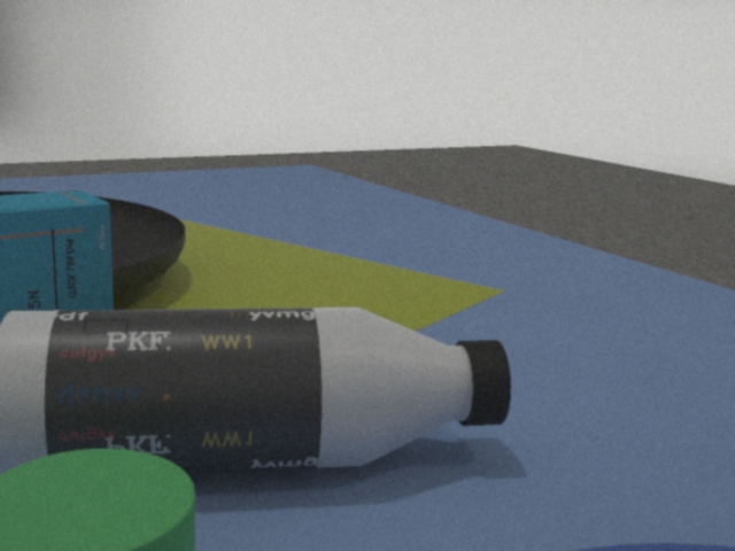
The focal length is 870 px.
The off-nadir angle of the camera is 75 deg.
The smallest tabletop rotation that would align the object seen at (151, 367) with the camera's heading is 80 deg.
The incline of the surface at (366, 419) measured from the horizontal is 90 deg.
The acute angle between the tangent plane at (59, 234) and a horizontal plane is 90 deg.
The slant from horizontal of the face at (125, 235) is 32 deg.
